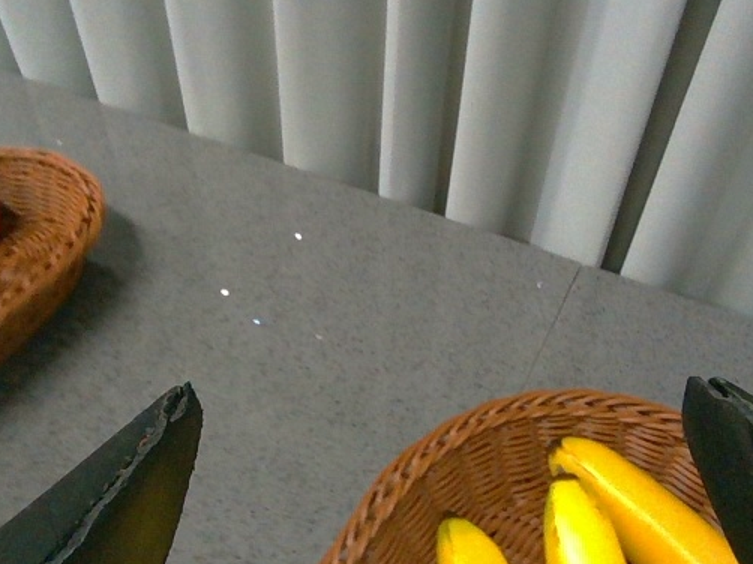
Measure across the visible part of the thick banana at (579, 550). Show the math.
Real size ≈ 3.2 cm
Opposite edges: (547, 560), (616, 540)
Apparent size = √((616 − 547)² + (560 − 540)²) = 72 px
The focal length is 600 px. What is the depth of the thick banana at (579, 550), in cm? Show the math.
Depth = focal length × real size / apparent size = 600 × 3.2 / 72 = 26.7 cm
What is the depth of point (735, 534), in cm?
8.7
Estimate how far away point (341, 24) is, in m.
0.566
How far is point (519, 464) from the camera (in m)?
0.344
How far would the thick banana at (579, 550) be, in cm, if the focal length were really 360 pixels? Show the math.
Depth = focal length × real size / apparent size = 360 × 3.2 / 72 = 16.0 cm
